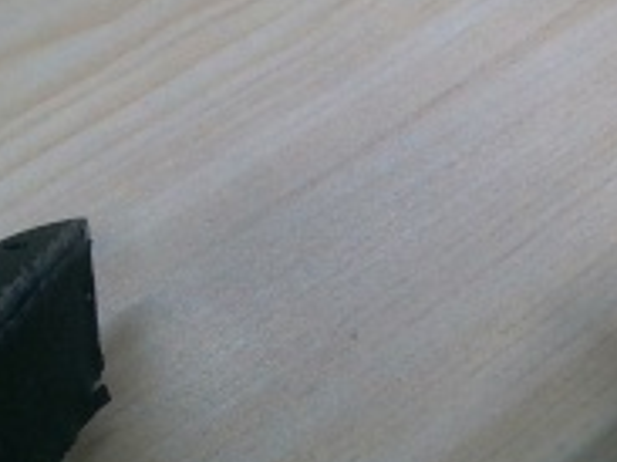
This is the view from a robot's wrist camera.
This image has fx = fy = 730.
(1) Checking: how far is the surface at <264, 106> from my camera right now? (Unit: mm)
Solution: 127
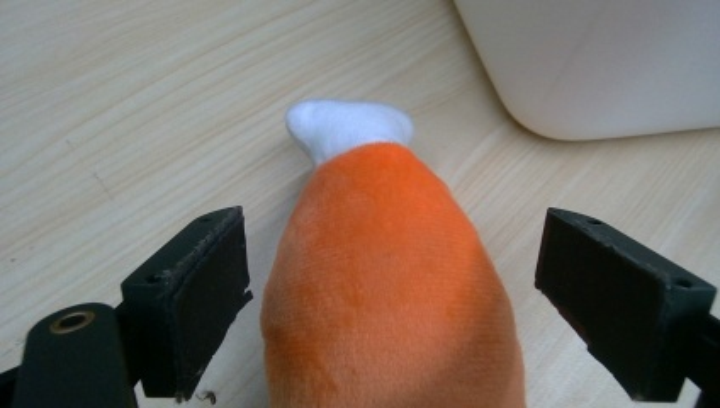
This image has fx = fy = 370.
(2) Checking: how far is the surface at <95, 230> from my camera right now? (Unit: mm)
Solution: 153
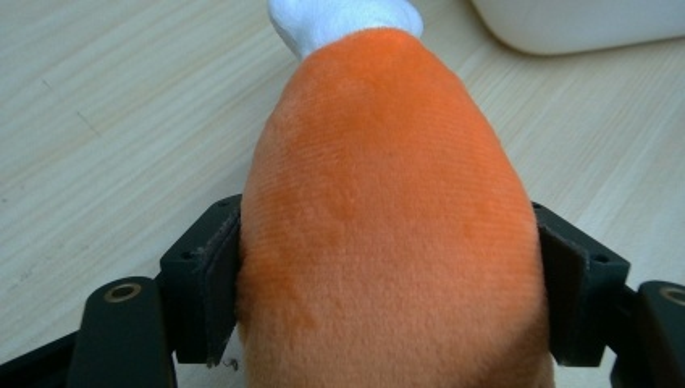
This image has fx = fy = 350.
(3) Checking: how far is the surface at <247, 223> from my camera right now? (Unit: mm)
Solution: 76
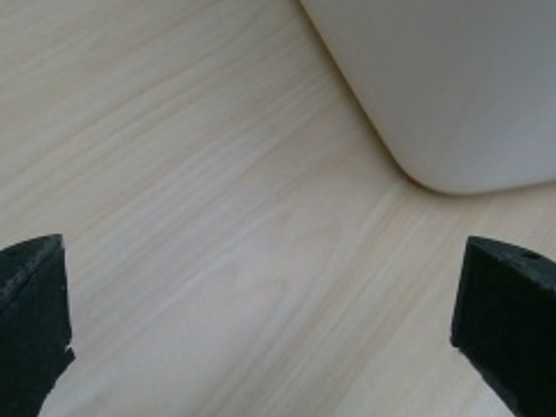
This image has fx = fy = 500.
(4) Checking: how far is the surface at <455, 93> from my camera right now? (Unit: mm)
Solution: 216
